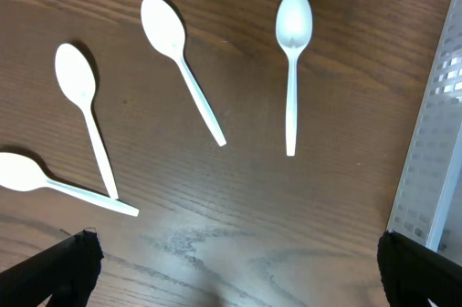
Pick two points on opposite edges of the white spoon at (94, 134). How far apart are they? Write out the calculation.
Physical span ~ 17.0 cm
Endpoints: (64, 44), (116, 199)
Apparent span = sqrt((116 - 64)**2 + (199 - 44)**2) = 163 px
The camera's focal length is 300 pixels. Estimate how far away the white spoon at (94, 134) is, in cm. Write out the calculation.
Depth = focal length * physical span / apparent span = 300 * 17.0 / 163 = 31.3 cm
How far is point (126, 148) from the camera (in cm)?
31.8
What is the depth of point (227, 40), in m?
0.31
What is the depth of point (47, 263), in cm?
7.2
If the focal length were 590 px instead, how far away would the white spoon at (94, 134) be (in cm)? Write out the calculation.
Depth = focal length * physical span / apparent span = 590 * 17.0 / 163 = 61.5 cm
